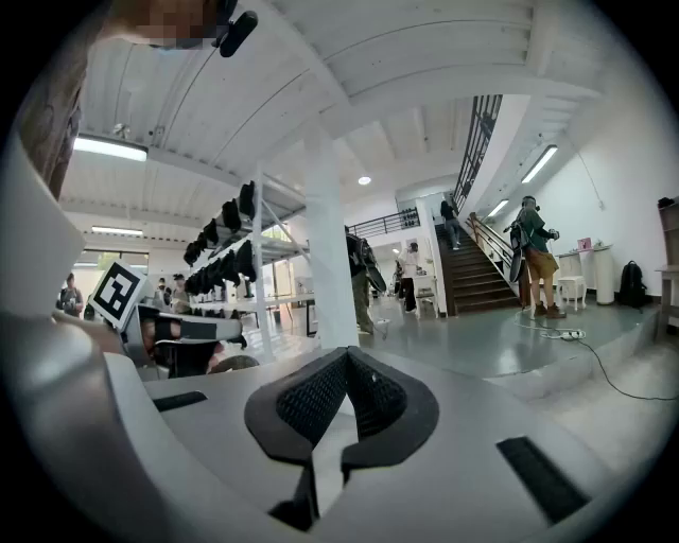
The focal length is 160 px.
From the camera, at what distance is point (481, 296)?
2.429 m

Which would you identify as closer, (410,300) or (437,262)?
(437,262)

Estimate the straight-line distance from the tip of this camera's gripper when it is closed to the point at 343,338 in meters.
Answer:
1.107

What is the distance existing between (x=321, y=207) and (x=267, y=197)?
46.1cm

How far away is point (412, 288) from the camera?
330.7cm

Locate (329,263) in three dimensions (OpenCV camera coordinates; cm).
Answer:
(-12.4, -5.0, 113.4)

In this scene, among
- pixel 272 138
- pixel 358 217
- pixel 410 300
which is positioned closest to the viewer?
pixel 272 138

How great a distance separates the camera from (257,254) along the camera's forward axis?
0.841m

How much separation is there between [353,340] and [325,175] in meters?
1.366

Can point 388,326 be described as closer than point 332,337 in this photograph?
No

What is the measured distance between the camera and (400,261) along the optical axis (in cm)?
339.0

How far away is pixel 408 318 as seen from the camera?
2.795 metres

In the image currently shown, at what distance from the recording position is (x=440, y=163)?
17.991ft

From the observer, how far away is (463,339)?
56.76 inches

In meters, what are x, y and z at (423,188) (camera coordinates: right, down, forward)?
(3.541, -3.798, 6.507)

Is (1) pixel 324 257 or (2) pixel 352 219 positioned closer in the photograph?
(1) pixel 324 257

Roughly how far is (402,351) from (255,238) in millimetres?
1693

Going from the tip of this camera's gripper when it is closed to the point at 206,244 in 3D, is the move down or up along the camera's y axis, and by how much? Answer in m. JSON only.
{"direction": "up", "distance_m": 0.325}

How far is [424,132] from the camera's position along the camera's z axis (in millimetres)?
4279

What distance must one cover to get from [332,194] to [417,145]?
6.308 metres

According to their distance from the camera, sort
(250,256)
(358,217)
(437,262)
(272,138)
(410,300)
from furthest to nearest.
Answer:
1. (358,217)
2. (410,300)
3. (437,262)
4. (272,138)
5. (250,256)

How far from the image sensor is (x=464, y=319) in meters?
2.050

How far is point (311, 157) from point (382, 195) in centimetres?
673.0

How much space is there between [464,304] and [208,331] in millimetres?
3228

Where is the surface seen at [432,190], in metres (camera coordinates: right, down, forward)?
(3.896, -3.666, 6.376)

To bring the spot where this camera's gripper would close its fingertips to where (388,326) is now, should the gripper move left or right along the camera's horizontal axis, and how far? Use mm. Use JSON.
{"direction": "right", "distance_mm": 711}

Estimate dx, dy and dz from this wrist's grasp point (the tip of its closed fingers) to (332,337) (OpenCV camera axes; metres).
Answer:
(-0.096, 0.433, 0.996)
